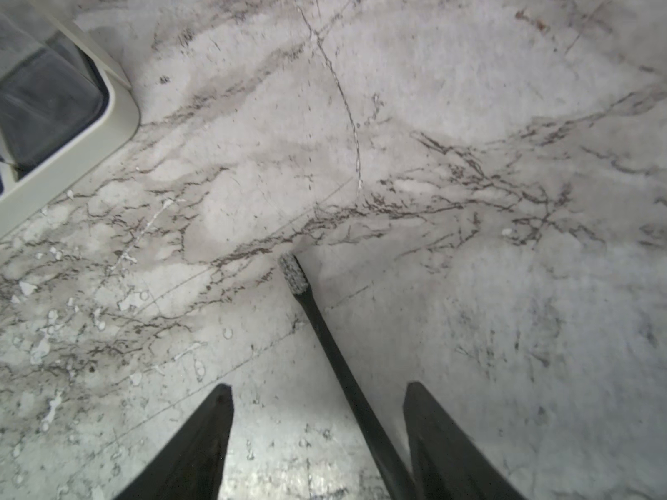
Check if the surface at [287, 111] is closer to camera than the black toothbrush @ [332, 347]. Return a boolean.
false
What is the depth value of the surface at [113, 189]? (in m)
I'd estimate 0.16m.
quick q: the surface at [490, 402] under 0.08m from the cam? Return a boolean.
false
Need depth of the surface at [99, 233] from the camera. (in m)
That's 0.16m.
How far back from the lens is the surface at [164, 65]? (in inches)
7in, roughly.
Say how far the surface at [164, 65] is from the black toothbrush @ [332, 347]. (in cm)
I get 20cm.
